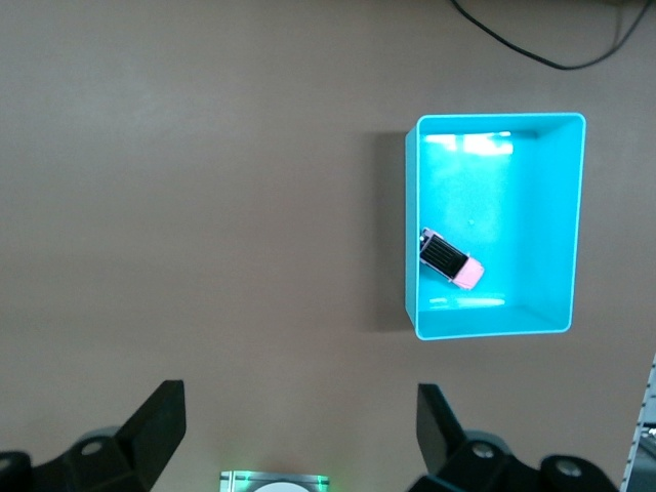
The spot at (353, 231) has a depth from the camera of 65 cm.
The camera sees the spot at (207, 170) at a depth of 62 cm.
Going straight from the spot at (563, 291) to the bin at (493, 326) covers 11 cm.
